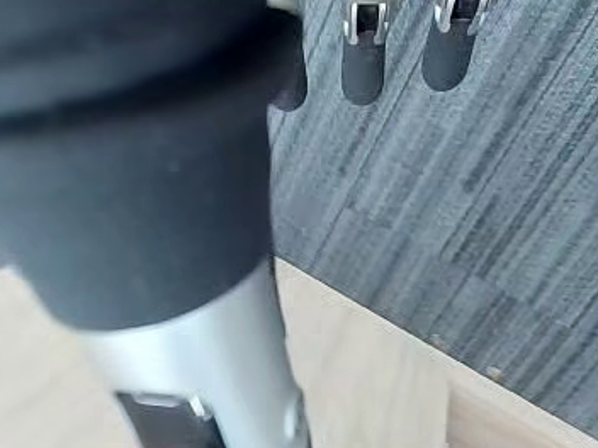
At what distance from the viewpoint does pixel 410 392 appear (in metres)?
0.56

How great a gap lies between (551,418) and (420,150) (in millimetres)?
378

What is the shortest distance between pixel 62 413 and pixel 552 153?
0.53 meters

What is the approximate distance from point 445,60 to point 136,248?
0.15 meters

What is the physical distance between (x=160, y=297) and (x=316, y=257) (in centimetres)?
63.2

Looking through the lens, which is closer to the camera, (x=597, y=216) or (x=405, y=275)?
(x=597, y=216)

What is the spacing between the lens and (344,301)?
664mm

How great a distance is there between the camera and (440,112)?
22.90 inches

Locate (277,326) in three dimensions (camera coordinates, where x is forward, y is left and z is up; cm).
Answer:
(6.5, 0.3, -1.3)

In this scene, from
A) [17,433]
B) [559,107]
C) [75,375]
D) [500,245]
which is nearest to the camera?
[17,433]

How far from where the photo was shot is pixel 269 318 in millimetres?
63

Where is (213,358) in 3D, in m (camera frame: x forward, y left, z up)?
(0.057, 0.010, -0.015)

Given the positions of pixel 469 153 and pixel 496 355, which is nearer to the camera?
pixel 469 153

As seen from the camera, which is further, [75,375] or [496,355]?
[496,355]

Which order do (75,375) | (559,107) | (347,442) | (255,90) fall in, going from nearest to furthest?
1. (255,90)
2. (75,375)
3. (347,442)
4. (559,107)

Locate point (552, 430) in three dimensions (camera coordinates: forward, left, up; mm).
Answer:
(631, -308, -251)

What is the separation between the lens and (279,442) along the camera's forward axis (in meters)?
0.07

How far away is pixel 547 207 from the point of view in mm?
585

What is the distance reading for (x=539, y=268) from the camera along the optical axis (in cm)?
60.9

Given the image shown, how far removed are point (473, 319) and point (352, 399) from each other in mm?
227

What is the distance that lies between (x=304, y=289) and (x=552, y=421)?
352 millimetres

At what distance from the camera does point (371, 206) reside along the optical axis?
0.64 m

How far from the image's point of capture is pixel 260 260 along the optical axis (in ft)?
0.20
